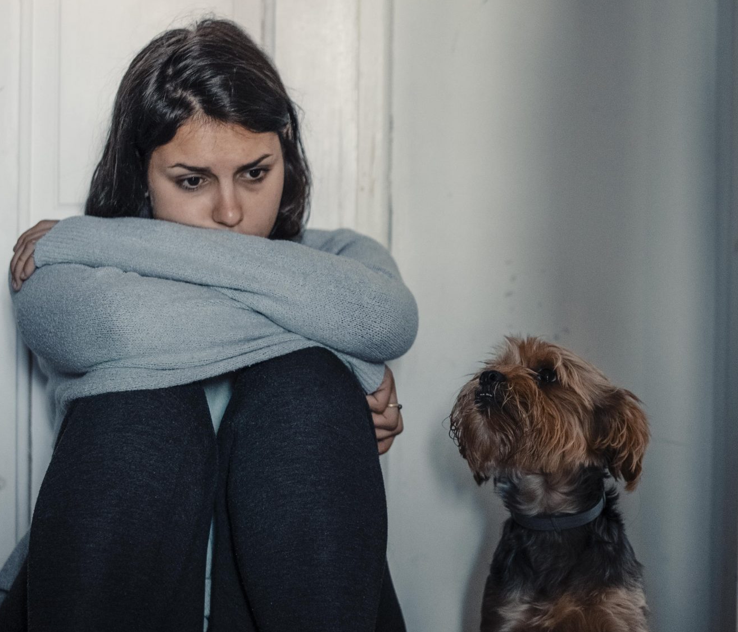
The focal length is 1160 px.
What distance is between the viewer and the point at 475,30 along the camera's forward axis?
1.87 meters

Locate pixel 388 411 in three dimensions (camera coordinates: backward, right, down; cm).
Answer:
(-150, 3, 12)

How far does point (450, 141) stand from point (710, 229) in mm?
460

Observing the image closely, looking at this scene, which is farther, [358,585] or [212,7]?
[212,7]

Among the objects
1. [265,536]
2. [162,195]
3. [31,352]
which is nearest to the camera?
[265,536]

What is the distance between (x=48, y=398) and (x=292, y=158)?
0.56m

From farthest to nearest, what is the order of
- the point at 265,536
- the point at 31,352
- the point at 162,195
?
the point at 31,352
the point at 162,195
the point at 265,536

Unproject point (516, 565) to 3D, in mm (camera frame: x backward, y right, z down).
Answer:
(-1521, 195, 328)

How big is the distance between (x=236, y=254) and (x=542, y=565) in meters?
0.57

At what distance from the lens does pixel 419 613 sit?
1.89m

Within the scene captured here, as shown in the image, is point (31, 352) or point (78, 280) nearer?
point (78, 280)

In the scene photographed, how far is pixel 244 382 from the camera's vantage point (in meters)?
1.31

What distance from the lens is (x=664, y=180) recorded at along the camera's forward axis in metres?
1.92

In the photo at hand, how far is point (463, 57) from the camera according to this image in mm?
1870

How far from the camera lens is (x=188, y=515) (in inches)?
47.2

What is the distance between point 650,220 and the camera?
1.92 metres

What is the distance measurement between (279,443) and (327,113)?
763 mm

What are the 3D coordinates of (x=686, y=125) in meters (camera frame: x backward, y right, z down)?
(-1.92, 0.52, -0.31)

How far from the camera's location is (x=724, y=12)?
190 centimetres

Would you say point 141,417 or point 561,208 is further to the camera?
point 561,208

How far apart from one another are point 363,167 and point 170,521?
2.68 ft

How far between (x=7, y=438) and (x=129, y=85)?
63 centimetres

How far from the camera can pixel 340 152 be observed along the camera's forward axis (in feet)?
6.01
